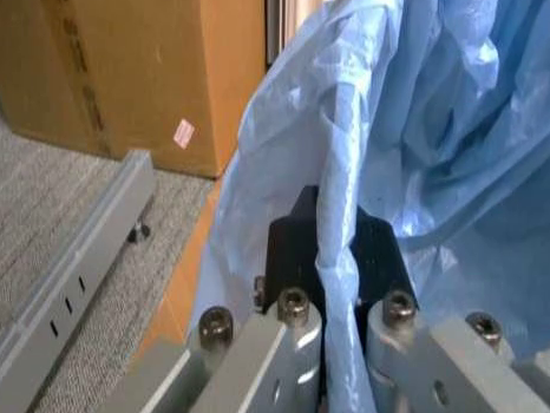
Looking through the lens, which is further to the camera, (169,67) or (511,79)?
(169,67)

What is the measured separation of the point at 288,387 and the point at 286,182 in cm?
6.6

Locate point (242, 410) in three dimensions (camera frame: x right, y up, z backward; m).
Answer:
(-0.005, -0.026, -0.066)

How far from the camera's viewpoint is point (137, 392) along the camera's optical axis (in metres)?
0.074

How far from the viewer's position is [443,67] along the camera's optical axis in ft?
0.572

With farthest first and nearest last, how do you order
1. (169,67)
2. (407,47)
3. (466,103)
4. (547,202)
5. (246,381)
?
1. (169,67)
2. (547,202)
3. (466,103)
4. (407,47)
5. (246,381)

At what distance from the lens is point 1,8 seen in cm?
74.4

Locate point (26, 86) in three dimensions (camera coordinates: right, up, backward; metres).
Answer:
(-0.522, 0.189, -0.828)

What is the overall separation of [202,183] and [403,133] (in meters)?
0.646

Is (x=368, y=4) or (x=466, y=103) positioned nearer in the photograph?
(x=368, y=4)

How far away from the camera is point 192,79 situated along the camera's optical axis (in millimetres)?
711

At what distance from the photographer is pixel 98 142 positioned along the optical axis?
845 millimetres

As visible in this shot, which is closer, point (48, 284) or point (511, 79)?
point (511, 79)

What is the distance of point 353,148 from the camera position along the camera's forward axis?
9.9 cm

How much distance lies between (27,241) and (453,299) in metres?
0.730

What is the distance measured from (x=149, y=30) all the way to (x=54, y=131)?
1.117 feet

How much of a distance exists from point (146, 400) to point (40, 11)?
2.706 feet

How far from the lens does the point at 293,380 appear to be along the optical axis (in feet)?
0.286

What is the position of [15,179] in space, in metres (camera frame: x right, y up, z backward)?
(-0.536, 0.041, -0.815)

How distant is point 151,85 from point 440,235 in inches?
24.95

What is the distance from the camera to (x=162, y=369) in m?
0.078

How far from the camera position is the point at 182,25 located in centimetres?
66.6

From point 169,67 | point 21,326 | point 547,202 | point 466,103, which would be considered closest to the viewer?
point 466,103
